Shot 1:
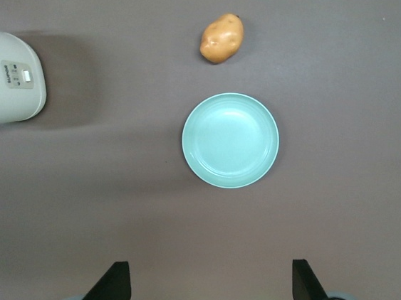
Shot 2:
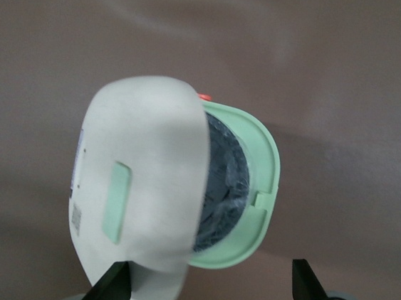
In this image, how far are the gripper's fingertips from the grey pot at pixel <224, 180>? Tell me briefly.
2.8in in a straight line.
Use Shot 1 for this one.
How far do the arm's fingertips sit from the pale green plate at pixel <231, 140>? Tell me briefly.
Looks like 16.6in.
